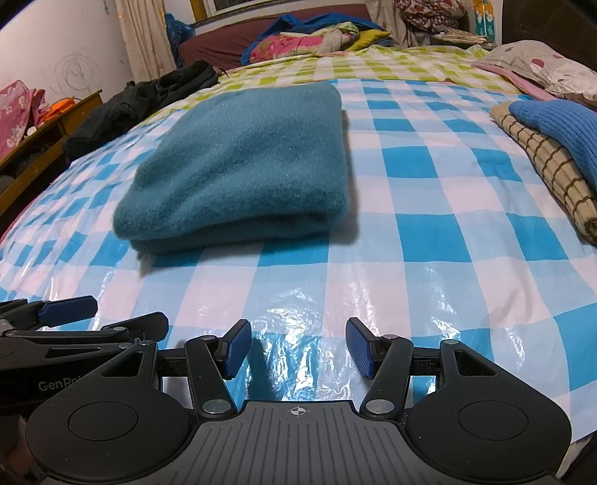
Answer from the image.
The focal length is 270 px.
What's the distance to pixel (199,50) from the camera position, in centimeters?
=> It's about 174.8 cm away.
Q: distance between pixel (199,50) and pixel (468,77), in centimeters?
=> Roughly 214.7 cm.
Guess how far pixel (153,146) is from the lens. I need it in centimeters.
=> That's 46.7 cm.
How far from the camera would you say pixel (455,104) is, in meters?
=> Looks like 0.405 m.
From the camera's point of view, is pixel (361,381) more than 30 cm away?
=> no
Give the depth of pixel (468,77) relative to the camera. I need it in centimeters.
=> That's 57.4 cm.
